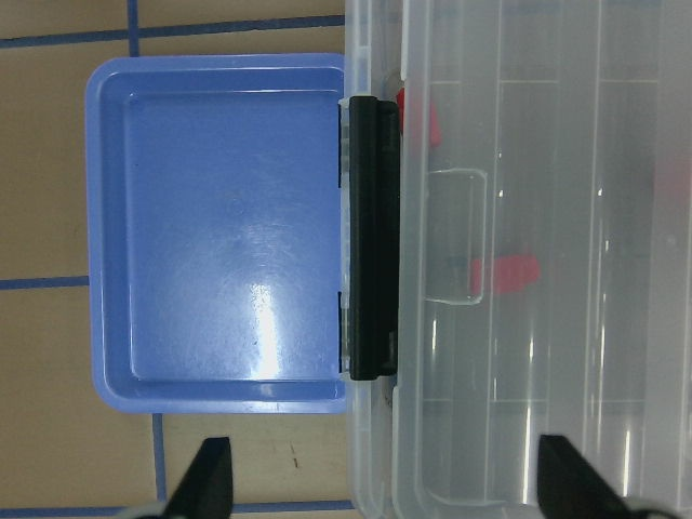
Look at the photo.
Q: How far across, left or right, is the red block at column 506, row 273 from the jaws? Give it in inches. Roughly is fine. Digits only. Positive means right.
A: 4
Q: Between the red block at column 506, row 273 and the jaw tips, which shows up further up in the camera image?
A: the red block at column 506, row 273
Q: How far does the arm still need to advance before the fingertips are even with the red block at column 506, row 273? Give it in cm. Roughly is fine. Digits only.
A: 17
